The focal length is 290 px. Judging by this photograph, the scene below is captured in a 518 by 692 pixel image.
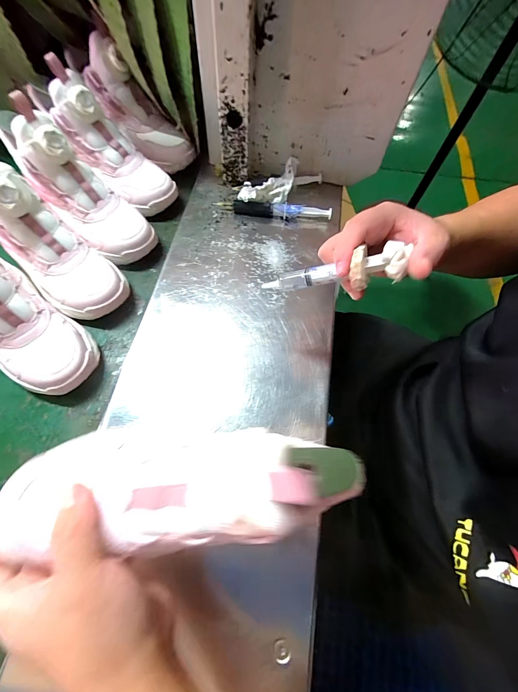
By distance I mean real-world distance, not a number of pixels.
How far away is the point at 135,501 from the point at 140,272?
0.340 m

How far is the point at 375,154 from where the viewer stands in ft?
1.427

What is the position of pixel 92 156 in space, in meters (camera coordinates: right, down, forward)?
(-0.244, -0.278, 0.430)

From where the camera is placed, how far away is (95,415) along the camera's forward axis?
342 millimetres

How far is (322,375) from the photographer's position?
1.107ft

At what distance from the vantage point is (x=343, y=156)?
444 millimetres

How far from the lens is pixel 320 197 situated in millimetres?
481

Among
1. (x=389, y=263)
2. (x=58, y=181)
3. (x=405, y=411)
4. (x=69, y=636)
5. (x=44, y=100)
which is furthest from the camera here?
(x=44, y=100)

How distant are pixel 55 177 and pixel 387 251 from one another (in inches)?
16.14

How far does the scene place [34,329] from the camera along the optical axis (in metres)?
0.323

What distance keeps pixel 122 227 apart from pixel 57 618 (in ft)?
1.333

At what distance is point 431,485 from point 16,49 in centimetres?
75.8

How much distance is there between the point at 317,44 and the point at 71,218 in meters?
0.373

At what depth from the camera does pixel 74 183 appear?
0.378 metres

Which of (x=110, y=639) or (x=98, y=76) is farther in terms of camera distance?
(x=98, y=76)

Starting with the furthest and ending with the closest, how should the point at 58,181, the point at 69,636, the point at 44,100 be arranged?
the point at 44,100
the point at 58,181
the point at 69,636

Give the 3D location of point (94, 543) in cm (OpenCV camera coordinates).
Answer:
(-9.2, 11.0, 16.3)

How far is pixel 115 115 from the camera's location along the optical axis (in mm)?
470

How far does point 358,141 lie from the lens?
424mm

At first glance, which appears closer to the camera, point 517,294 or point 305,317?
point 517,294

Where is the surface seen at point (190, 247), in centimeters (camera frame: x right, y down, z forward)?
(-9.8, -14.0, 41.7)

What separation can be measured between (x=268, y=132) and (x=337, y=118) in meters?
0.099

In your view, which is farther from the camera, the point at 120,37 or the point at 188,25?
the point at 120,37
